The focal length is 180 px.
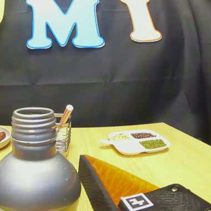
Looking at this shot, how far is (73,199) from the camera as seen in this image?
10.6 centimetres

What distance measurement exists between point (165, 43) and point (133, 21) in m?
0.19

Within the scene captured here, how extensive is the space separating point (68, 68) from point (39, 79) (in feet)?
0.43

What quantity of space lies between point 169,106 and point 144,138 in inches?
15.07

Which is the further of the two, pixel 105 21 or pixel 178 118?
pixel 178 118

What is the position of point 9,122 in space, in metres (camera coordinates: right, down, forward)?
(-0.401, 0.092, 0.695)

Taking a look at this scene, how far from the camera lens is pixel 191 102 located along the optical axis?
2.739ft

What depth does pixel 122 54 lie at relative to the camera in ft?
2.51

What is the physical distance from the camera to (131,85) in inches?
31.03

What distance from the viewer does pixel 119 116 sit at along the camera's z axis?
2.620ft

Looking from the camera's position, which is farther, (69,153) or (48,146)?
(69,153)

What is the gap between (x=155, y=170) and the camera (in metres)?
0.36

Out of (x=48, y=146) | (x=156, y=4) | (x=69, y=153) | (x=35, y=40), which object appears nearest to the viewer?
(x=48, y=146)

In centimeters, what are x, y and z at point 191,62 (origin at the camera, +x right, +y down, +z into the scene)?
(44.5, -21.3, 81.2)

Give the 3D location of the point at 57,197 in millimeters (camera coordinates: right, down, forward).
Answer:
(-23, 65, 96)

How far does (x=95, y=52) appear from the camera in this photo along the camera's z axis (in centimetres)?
74.1

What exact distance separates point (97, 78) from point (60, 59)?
17.5 cm

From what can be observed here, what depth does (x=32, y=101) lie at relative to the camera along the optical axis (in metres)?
0.70

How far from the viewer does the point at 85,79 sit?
2.446ft

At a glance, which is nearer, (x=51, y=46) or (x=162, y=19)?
(x=51, y=46)

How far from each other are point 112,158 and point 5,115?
1.721 feet

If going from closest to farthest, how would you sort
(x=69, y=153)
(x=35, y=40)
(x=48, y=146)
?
1. (x=48, y=146)
2. (x=69, y=153)
3. (x=35, y=40)

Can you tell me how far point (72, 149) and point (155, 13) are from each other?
2.588 feet
